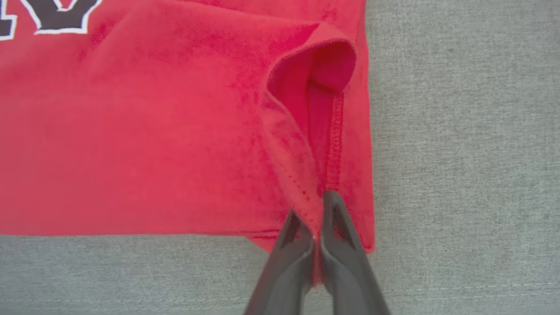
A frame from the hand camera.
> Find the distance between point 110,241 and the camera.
17.5 cm
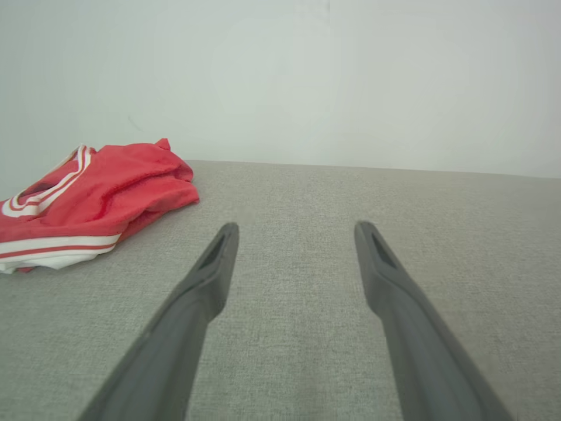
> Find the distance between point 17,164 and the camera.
69.7 cm
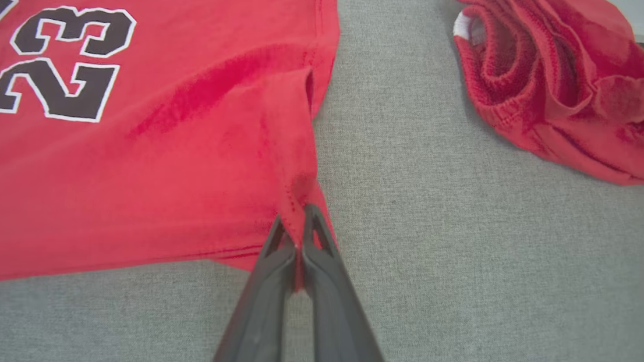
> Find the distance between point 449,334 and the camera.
15.8 cm
